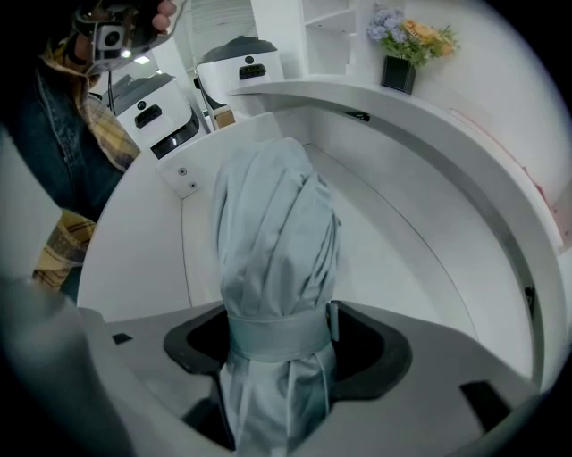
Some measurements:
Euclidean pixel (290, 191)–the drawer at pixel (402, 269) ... 16cm
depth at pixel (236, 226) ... 7cm
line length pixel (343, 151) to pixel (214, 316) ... 27cm
